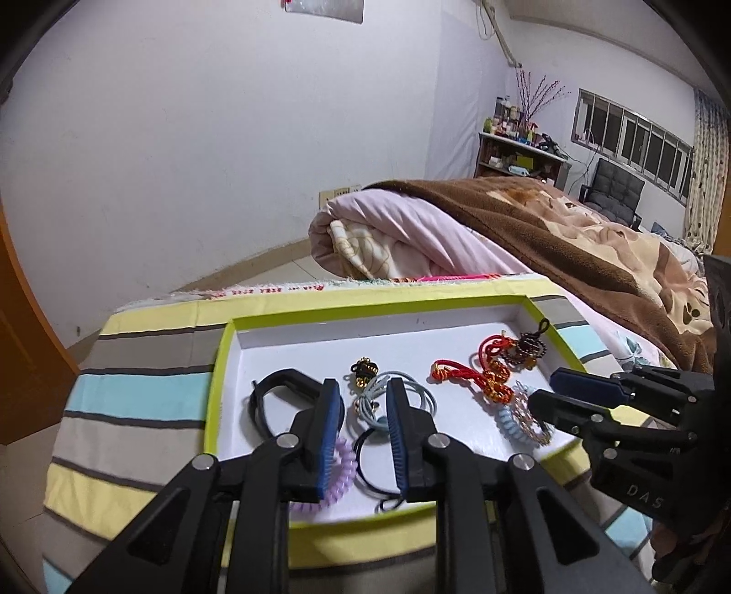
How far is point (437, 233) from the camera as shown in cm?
46.2

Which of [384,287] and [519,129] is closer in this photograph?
[384,287]

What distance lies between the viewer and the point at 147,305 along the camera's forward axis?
0.255 m

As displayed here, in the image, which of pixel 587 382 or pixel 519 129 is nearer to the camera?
pixel 587 382

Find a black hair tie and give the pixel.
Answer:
(370, 462)

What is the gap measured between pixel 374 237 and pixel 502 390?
401 mm

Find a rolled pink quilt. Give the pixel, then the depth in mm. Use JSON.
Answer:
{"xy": [402, 238], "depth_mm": 498}

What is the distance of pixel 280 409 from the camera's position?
0.595 feet

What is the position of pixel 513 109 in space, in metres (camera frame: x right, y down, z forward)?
(1.308, -1.757, 1.671)

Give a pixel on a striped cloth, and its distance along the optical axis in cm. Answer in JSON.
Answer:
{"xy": [137, 398], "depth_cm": 16.9}

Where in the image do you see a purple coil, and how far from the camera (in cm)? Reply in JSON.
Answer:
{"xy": [341, 475], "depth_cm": 14.0}

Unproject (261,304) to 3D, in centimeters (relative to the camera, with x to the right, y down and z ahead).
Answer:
(-9.8, -0.9, 26.5)

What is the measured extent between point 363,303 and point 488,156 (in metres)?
2.308

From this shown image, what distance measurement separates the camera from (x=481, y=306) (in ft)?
0.819

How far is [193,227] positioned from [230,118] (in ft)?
1.447

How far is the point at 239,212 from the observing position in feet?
3.299

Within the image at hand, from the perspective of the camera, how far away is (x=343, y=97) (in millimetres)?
982

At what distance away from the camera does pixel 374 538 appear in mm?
121

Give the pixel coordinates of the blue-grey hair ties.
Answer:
(411,395)

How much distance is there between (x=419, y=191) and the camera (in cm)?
52.8

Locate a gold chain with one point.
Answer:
[521,416]

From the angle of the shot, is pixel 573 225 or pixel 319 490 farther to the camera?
pixel 573 225

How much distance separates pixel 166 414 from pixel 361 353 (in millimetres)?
165
